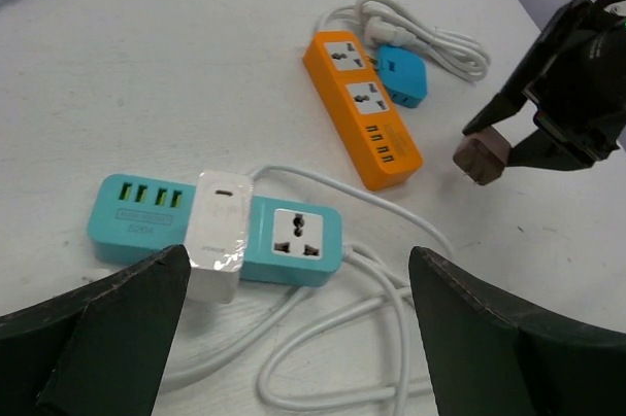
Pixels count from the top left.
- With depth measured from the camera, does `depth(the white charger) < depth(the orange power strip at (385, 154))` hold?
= yes
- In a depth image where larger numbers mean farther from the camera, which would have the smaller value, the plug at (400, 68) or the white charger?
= the white charger
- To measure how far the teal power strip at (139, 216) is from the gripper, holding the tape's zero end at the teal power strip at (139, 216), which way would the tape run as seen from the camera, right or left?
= right
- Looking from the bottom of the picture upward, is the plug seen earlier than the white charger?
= no
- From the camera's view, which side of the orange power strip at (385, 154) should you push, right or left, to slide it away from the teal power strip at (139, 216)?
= left
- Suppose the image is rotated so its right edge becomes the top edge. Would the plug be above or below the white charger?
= above
